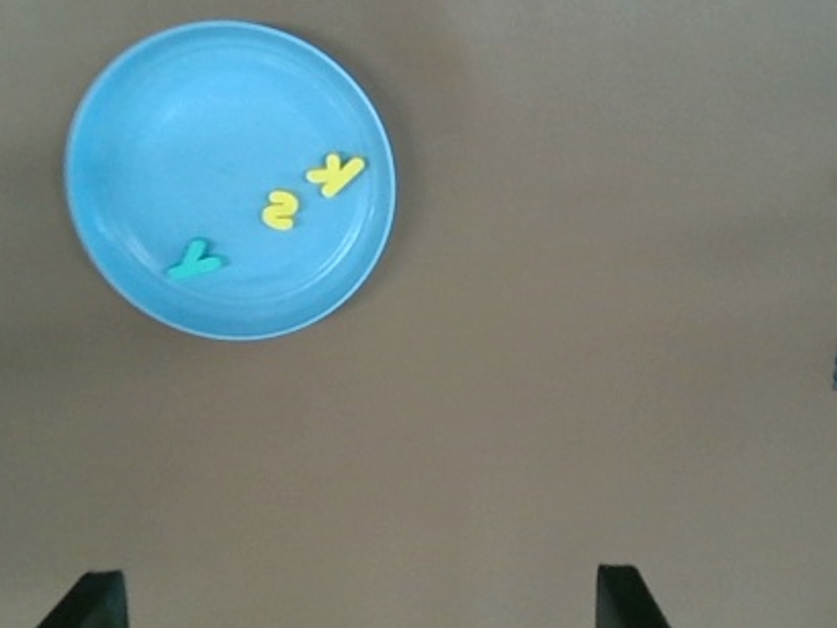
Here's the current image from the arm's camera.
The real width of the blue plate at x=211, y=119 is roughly 198 mm.
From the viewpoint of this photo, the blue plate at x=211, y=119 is 489 mm away.
